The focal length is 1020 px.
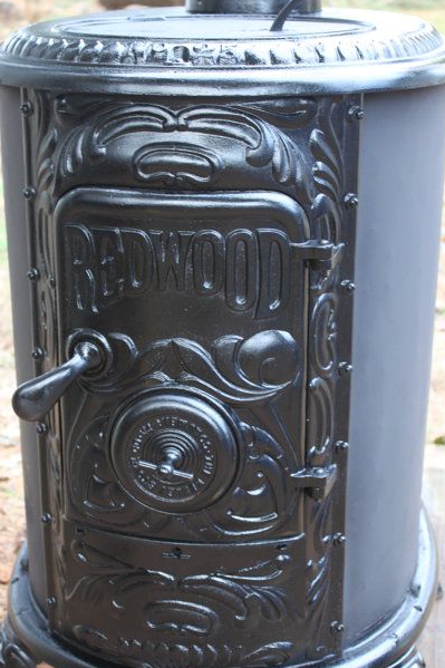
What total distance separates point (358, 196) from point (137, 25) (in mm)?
534

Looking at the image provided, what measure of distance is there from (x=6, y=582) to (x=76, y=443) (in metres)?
1.02

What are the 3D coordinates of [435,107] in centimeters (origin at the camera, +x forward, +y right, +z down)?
(165, 34, -36)

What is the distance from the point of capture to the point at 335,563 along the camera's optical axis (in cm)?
168

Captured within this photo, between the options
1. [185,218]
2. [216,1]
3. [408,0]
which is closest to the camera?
[185,218]

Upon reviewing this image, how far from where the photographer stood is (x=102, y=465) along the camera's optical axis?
163 centimetres

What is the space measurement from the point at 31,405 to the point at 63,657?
52 centimetres

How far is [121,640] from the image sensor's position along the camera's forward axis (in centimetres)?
170

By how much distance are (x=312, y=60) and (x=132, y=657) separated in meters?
1.00

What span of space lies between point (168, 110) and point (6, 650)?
103cm

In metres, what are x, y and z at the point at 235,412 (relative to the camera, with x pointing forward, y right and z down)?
(1.55, 0.02, 0.12)

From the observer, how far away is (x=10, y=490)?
2.92 m

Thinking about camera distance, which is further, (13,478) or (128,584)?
(13,478)

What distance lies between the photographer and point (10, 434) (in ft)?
10.5

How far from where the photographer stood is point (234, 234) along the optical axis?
1.47m

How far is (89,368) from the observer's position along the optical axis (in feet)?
5.13

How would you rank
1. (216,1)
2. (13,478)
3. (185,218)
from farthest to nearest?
1. (13,478)
2. (216,1)
3. (185,218)

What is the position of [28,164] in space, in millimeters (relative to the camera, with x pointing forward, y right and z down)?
(1596, -301, -263)

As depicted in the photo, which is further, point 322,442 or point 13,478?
point 13,478

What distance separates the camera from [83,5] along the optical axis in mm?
9182

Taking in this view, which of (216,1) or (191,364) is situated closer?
(191,364)

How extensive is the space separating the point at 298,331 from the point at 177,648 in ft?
1.88

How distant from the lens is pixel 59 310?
5.21 feet
